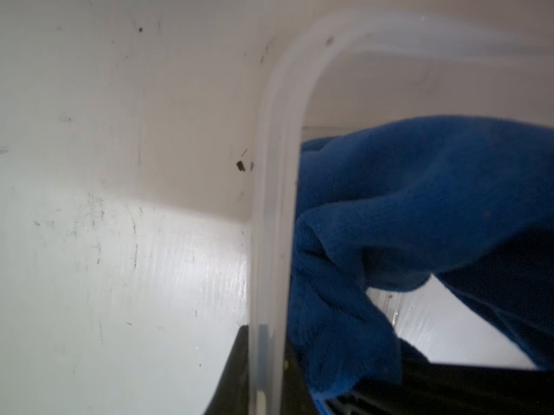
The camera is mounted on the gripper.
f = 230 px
Q: the camera and point (96, 294) more than 6 cm apart? Answer in JSON.
A: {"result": true}
Q: At what distance from the camera does point (182, 281) appear (centimeters)? A rough figure will do. Answer in JSON.
A: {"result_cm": 14}
Q: In this picture, how far from the camera is point (18, 240) (centimeters)? A rough figure will do. Answer in JSON.
A: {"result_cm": 13}
Q: i need the depth for point (49, 37)
In centimeters, please. A rough figure will do. Answer in JSON.
A: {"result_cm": 10}
Q: how far apart point (182, 281) and point (247, 129)
In centimeters, please. A rough figure will do. Answer in JSON.
A: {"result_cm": 9}
Q: depth from camera for point (267, 28)
In centimeters, please. A rough figure will do. Answer in JSON.
A: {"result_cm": 11}
Q: Distance of point (247, 129) from the lens (centimeters)? A rough figure will do. Answer in JSON.
A: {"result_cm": 12}
